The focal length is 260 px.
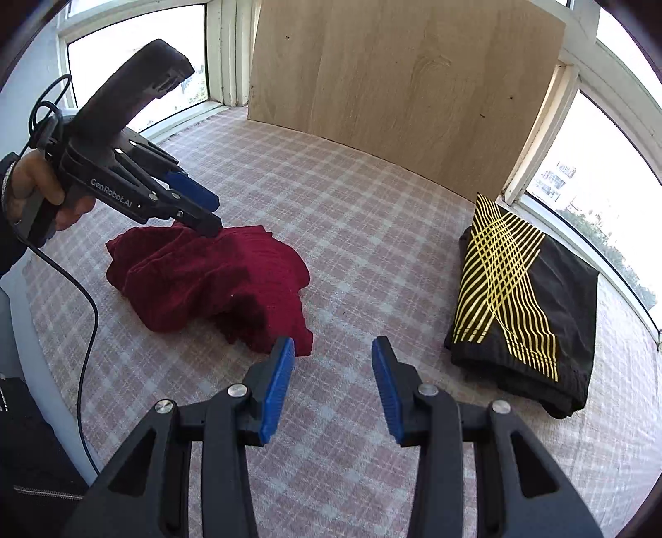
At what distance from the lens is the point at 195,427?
0.200 ft

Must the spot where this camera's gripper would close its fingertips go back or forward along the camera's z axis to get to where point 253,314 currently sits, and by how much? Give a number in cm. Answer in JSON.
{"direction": "forward", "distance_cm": 5.4}

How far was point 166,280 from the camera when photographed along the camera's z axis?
0.629ft

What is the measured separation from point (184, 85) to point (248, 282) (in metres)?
0.618

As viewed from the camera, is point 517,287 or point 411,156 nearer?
point 517,287

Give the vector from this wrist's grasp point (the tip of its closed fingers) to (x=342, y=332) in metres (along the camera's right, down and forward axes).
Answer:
(0.009, 0.016, 0.105)

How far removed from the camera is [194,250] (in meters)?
0.204

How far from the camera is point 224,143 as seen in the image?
16.44 inches

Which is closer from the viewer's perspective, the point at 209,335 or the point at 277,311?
the point at 277,311

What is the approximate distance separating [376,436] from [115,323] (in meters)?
0.286

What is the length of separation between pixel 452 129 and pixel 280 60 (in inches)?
13.98

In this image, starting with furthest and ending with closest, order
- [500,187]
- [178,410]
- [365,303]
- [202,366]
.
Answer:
1. [500,187]
2. [365,303]
3. [202,366]
4. [178,410]

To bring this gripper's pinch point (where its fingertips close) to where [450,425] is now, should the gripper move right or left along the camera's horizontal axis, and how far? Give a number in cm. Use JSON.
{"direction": "right", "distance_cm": 3.4}

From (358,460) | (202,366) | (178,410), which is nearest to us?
(178,410)

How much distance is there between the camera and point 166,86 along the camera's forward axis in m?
0.108

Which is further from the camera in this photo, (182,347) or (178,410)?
(182,347)

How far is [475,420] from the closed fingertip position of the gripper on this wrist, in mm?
81

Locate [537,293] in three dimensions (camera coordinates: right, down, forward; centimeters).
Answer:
(22.4, 2.0, 21.1)

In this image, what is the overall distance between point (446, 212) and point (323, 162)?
0.705ft

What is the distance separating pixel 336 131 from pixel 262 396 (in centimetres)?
47.2

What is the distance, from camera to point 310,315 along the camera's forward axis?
24.0 centimetres

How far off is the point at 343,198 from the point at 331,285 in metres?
0.143

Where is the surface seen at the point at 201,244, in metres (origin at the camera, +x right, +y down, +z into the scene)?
(-0.117, -0.028, 0.206)

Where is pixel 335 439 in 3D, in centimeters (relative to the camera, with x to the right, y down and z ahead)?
(0.3, 13.3, 17.7)

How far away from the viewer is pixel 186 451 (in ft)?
0.188

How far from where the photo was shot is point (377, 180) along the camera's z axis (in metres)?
0.382

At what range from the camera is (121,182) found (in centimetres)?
10.5
